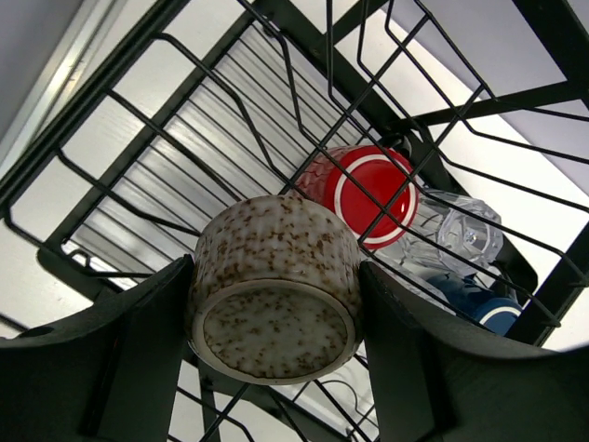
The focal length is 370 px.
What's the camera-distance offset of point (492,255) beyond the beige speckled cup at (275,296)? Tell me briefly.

by 20.5 centimetres

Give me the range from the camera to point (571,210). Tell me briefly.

48.9 centimetres, roughly.

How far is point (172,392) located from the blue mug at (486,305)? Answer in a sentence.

I'd say 31.0 centimetres.

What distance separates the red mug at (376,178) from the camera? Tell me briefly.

Close to 28.4 centimetres.

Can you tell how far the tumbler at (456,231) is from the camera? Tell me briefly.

Approximately 30.7 centimetres.

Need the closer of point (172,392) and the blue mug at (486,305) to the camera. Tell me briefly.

Closer: point (172,392)

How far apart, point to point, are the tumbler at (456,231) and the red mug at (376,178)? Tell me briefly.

8.8 centimetres or so.

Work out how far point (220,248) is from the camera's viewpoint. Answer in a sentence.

I'd estimate 12.4 centimetres.

